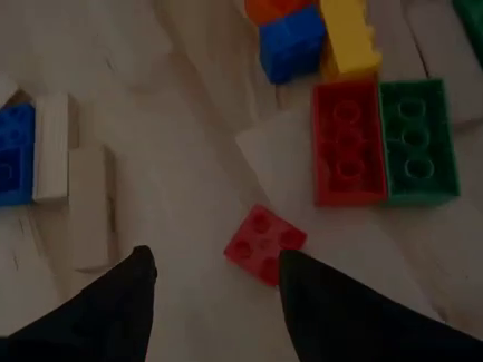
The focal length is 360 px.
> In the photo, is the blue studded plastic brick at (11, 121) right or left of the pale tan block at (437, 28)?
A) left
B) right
A)
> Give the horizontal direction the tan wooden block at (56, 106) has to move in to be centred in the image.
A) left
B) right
B)
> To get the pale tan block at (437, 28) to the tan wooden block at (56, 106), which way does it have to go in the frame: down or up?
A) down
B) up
A)
